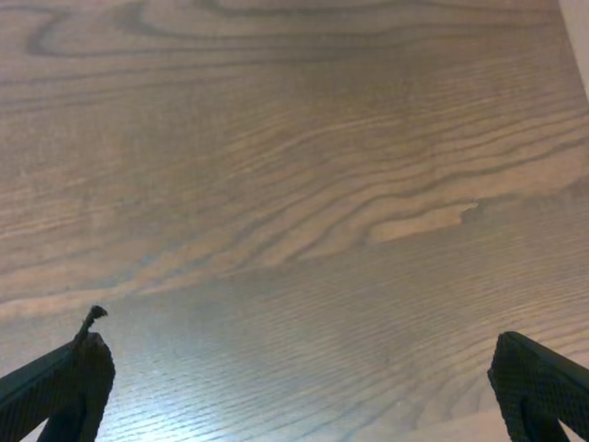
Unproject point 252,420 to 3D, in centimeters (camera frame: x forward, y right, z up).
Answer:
(36.3, -3.9, -18.2)

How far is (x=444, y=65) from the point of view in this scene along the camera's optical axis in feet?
1.360

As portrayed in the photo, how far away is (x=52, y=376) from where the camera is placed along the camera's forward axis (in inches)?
2.91

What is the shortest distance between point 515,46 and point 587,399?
460 mm

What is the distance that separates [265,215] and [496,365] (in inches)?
11.91

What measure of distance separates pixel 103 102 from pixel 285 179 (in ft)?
0.629

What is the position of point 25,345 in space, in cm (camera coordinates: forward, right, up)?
(35.7, -24.2, -11.2)

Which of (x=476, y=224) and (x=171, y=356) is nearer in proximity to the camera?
(x=171, y=356)

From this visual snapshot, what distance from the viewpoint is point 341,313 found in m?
0.379

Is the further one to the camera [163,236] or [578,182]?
[578,182]

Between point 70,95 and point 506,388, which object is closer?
point 506,388

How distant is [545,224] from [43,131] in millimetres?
505

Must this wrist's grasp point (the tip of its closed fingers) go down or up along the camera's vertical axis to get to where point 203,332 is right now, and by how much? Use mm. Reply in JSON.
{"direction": "down", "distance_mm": 68}

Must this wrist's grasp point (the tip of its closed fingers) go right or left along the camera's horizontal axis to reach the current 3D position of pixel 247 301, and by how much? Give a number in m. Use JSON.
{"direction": "left", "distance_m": 0.045}

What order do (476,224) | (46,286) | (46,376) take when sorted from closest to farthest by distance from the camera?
(46,376), (46,286), (476,224)

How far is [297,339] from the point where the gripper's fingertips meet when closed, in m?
0.289

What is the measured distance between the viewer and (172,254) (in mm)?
374

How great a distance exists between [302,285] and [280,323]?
0.134 feet

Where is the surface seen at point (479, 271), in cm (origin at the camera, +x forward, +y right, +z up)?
(39.3, 18.3, -5.1)

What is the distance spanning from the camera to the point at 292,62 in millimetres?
403

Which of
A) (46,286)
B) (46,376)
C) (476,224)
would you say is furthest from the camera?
(476,224)

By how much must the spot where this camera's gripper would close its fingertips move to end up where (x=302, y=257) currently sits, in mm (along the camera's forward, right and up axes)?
(288, 7, 0)

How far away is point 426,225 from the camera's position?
39.4 centimetres

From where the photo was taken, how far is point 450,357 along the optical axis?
381mm

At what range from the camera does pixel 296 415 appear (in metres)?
0.366

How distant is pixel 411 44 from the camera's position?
0.414m

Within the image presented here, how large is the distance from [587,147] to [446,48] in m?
0.183
